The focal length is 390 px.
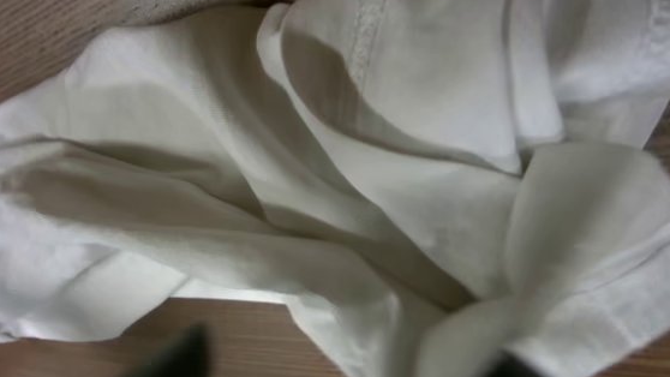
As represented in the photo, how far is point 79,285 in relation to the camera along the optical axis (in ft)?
0.730

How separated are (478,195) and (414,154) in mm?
20

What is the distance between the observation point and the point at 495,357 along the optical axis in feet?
0.240

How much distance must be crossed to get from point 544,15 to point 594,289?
6.3cm

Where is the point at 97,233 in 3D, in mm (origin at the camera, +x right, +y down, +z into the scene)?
(-89, 17, 147)

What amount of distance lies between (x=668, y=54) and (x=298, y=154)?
88mm

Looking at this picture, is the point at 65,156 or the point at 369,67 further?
the point at 65,156

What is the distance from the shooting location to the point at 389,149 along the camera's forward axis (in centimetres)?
9.9

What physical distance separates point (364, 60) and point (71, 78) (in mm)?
117

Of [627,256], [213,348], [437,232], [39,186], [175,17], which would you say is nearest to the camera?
[627,256]

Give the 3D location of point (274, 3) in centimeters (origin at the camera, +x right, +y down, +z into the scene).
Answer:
(-1.8, -5.5, 11.6)

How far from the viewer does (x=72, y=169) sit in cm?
16.1

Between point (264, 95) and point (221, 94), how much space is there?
0.012 metres

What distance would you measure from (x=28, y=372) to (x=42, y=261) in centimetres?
37.5

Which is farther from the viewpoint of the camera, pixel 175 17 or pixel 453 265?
pixel 175 17

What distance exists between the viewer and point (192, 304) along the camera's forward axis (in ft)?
0.765

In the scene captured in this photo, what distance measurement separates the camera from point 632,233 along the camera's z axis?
0.281ft

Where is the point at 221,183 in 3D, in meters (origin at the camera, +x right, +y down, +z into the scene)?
(-0.042, -0.002, 0.144)

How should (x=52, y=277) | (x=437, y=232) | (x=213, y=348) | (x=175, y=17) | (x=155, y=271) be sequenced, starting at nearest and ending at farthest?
(x=437, y=232) < (x=175, y=17) < (x=155, y=271) < (x=52, y=277) < (x=213, y=348)

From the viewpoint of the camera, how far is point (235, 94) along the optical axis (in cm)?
11.0

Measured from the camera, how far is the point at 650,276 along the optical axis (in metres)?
0.089

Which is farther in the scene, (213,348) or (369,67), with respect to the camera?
(213,348)

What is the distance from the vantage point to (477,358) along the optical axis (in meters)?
0.081
